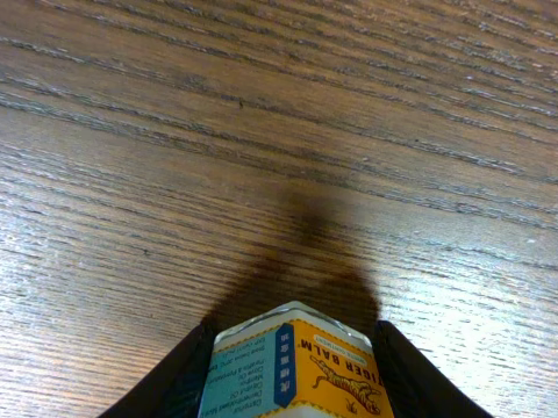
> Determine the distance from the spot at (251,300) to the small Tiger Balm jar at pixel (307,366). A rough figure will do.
They're about 3 centimeters apart.
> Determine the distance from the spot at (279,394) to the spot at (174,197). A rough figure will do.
They're about 5 centimeters apart.
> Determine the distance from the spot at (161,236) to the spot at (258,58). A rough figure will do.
They're about 5 centimeters apart.
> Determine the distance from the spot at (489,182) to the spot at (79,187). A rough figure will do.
They're about 9 centimeters apart.
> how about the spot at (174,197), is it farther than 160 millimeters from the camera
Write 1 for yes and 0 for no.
0
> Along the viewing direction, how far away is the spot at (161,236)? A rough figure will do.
It's 9 centimeters away.
